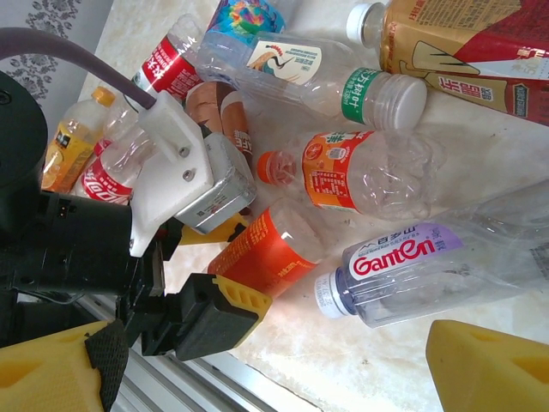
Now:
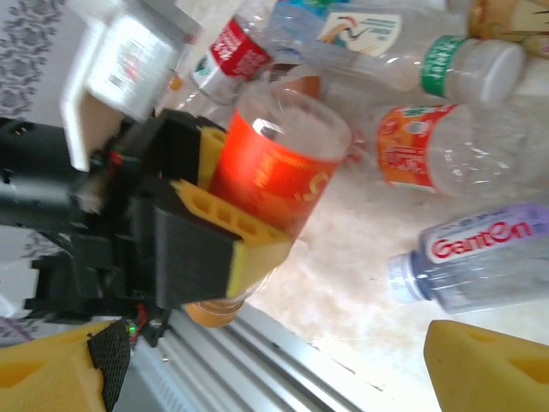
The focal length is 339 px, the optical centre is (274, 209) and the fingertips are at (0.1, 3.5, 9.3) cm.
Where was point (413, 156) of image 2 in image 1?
[335, 180]
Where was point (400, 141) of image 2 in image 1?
[323, 166]
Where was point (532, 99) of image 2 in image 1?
[435, 128]
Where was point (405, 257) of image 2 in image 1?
[331, 274]
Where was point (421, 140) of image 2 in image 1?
[342, 165]
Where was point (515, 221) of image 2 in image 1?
[422, 238]
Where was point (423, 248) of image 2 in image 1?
[346, 266]
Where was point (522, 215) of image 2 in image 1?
[427, 234]
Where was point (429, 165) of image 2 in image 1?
[350, 188]
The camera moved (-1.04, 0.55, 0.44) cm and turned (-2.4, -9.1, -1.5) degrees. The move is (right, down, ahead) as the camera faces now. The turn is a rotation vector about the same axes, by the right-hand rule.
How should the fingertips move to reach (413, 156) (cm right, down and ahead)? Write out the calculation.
In image 1: (335, 180)
Lens distortion: small
Corrected for the turn = (335, 180) rotated by (2.4, 9.1, 1.5) degrees = (394, 166)
Disparity in x = 394 - 413 = -19 px
Pixels from centre = 394 - 274 = 120 px
Depth = (focal length × move right - pixels from centre × move ahead) / disparity = (339 × (-1.04) - 120 × 0.44) / (-19) = (-352.56 - 52.8) / (-19) = -405.36 / (-19) = 21.3 cm
Right of the camera = (x - centre x) × depth / focal length = (413 - 274) × 21.3 / 339 = 8.7 cm
Down from the camera = (y - centre y) × depth / focal length = (156 - 209) × 21.3 / 339 = -3.3 cm
Offset = (right, down, depth) - fingertips = (8.7, -3.3, 21.3) - (0.1, 3.5, 9.3) = (8.6, -6.8, 12.0) cm
Between the fingers? no
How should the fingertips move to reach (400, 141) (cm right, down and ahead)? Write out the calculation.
In image 1: (323, 166)
Lens distortion: small
Corrected for the turn = (323, 166) rotated by (2.4, 9.1, 1.5) degrees = (382, 152)
Disparity in x = 382 - 400 = -18 px
Pixels from centre = 382 - 274 = 108 px
Depth = (focal length × move right - pixels from centre × move ahead) / disparity = (339 × (-1.04) - 108 × 0.44) / (-18) = (-352.56 - 47.52) / (-18) = -400.08 / (-18) = 22.2 cm
Right of the camera = (x - centre x) × depth / focal length = (400 - 274) × 22.2 / 339 = 8.3 cm
Down from the camera = (y - centre y) × depth / focal length = (141 - 209) × 22.2 / 339 = -4.5 cm
Offset = (right, down, depth) - fingertips = (8.3, -4.5, 22.2) - (0.1, 3.5, 9.3) = (8.2, -8.0, 12.9) cm
Between the fingers? no
